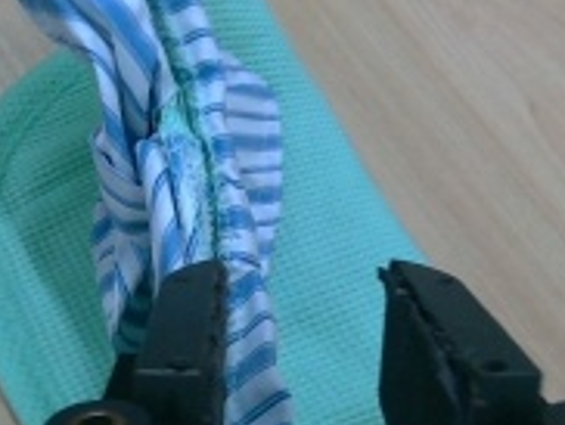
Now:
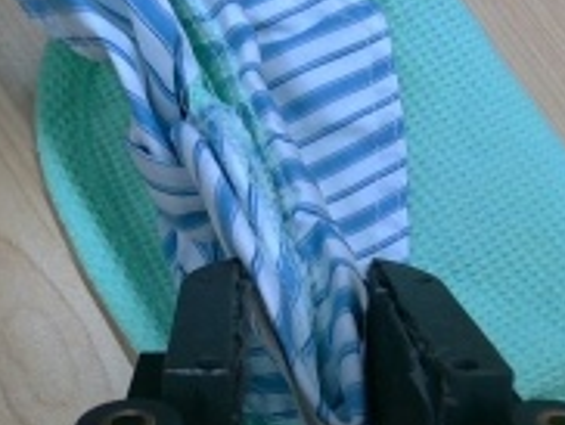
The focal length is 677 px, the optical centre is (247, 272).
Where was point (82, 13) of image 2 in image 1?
moved
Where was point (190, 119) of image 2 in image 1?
moved
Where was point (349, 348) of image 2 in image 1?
hidden
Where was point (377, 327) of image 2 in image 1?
on the gripper
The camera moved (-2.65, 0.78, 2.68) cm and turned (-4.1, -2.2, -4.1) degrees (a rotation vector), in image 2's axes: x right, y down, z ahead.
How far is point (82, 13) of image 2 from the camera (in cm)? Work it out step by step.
In image 1: it moved, so can't triangulate
Depth ~ 12.2 cm
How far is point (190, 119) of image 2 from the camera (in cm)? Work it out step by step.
In image 1: it moved, so can't triangulate
Depth ~ 10.5 cm
